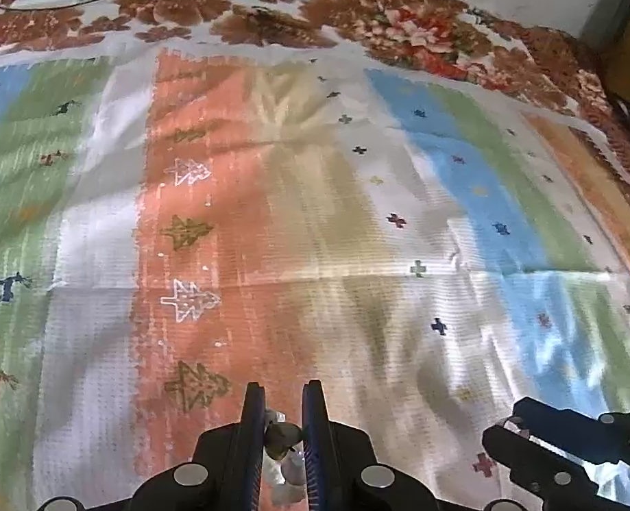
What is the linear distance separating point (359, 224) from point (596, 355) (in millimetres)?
292

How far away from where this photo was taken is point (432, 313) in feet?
1.109

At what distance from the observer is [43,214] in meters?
0.306

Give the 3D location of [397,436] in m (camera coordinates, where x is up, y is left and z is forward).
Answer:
(-0.122, -0.058, 0.265)

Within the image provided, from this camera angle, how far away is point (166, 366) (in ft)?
0.844

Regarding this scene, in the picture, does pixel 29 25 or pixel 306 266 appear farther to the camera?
pixel 29 25

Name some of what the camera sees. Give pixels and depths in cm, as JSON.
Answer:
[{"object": "floral blanket", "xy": [206, 1], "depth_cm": 65.8}]

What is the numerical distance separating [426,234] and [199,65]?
14.80 inches

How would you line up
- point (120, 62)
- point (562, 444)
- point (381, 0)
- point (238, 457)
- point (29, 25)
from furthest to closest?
point (381, 0), point (29, 25), point (120, 62), point (562, 444), point (238, 457)

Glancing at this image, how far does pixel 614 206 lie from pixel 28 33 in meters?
1.051

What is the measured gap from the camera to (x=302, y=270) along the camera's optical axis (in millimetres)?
336

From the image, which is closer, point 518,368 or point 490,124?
point 518,368

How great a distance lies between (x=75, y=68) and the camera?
1.529 ft

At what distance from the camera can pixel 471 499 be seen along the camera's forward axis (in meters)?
0.244

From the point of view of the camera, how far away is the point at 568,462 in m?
0.131

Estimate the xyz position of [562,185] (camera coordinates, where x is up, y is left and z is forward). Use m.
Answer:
(0.120, -0.398, 0.589)

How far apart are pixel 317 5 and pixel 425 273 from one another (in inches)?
25.10

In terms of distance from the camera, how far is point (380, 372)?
29.7 centimetres
